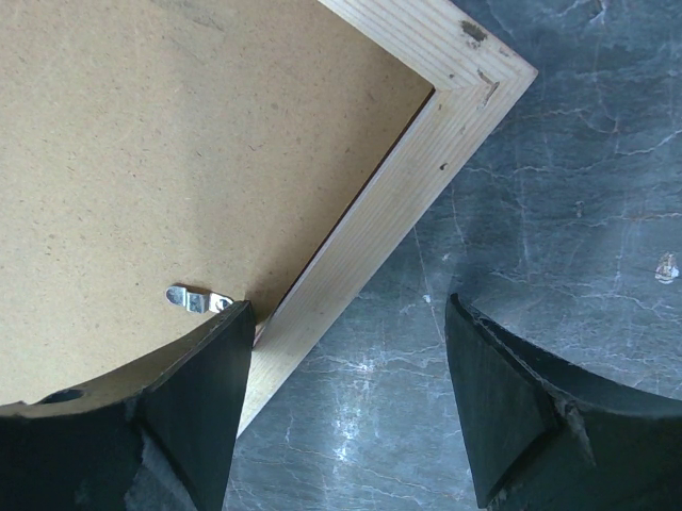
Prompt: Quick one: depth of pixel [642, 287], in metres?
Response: I'd estimate 0.137 metres.

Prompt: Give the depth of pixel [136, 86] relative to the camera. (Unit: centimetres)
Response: About 12.2 centimetres.

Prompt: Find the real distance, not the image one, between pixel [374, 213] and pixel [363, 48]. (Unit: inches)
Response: roughly 1.6 inches

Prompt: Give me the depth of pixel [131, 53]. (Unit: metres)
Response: The camera is 0.118 metres from pixel [131, 53].

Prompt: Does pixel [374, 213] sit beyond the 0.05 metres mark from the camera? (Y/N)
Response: Y.

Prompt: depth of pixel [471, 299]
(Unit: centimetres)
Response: Somewhere near 15.0 centimetres.

